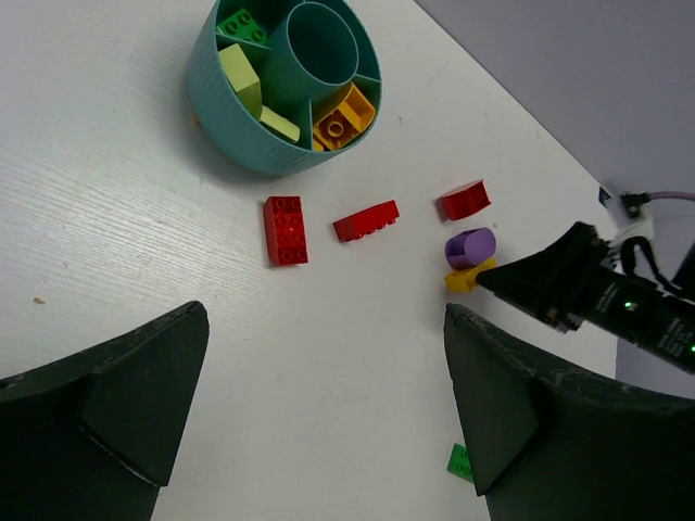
Operator: Out of the point at (160, 368) and the point at (351, 253), which is closer in?
Robot: point at (160, 368)
Operator: I want to know how far the point at (652, 370) is from the camera. Report lengths in centimeters. Number only.
Robot: 75.9
Operator: What is the direct line distance between the point at (159, 397) and the point at (160, 368), in centimeters? Number only.
Robot: 0.8
Operator: quick check: the point at (274, 357) or the point at (583, 40) closer to cam?
Robot: point at (274, 357)
